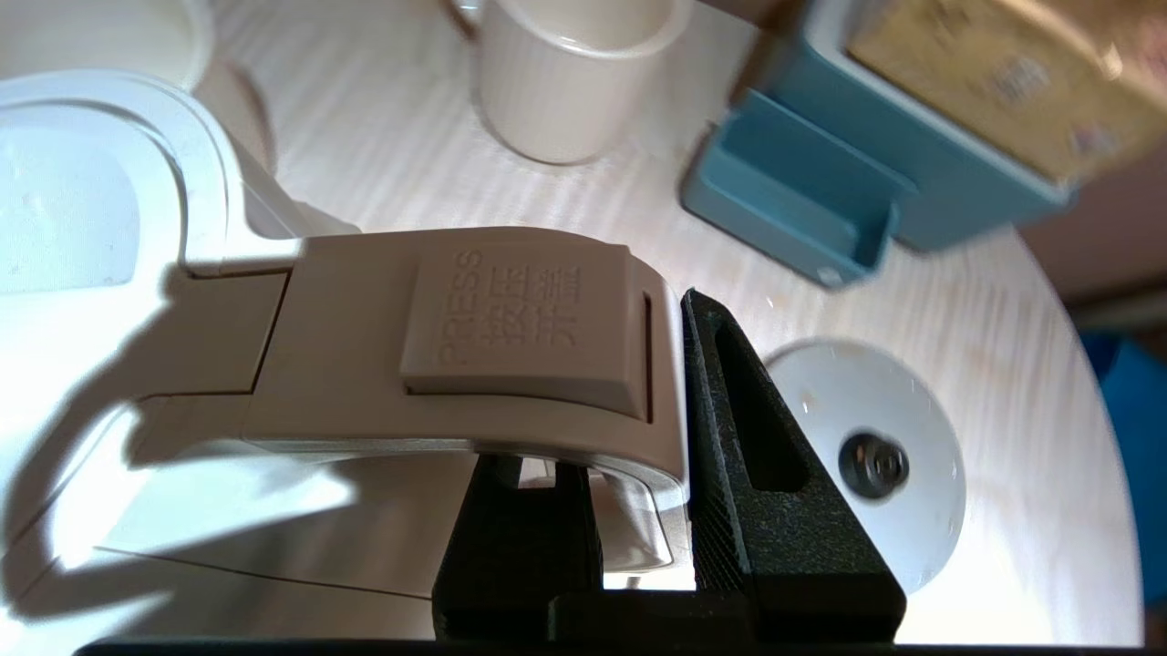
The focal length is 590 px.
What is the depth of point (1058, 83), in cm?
26.0
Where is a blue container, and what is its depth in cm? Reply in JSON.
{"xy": [784, 185], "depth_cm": 36.8}
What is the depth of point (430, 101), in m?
0.336
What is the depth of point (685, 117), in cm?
37.1
